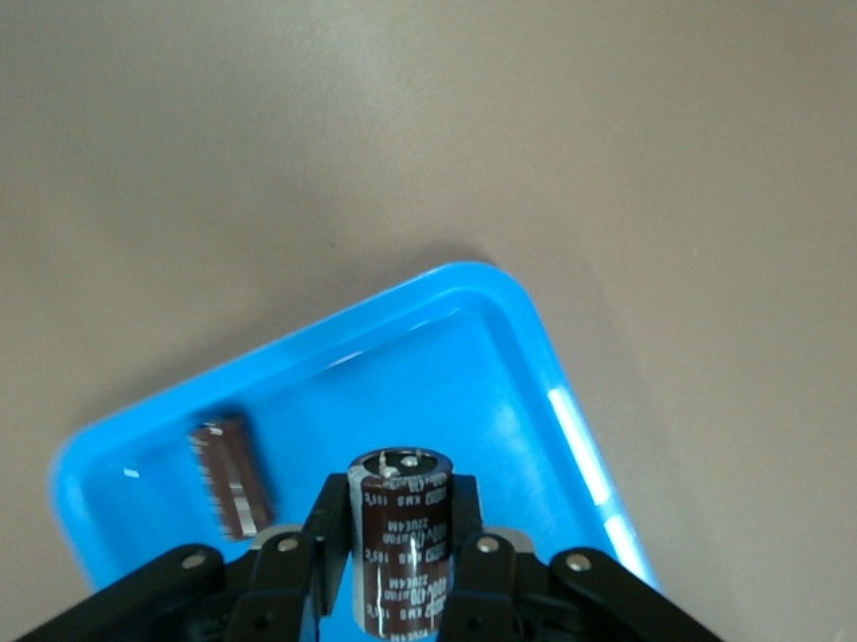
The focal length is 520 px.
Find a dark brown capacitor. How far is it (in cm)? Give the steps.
Position in the image: (221, 440)
Opposite edges: (214, 420), (249, 537)
Apparent span = √((249 - 214)² + (537 - 420)²) = 122 px
Physical span ≈ 6.2 cm
Distance from the camera = focal length × physical span / apparent span = 520 × 6.2 / 122 = 26.4 cm
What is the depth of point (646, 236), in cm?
27.7
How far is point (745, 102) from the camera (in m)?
0.27
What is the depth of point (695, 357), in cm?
28.2
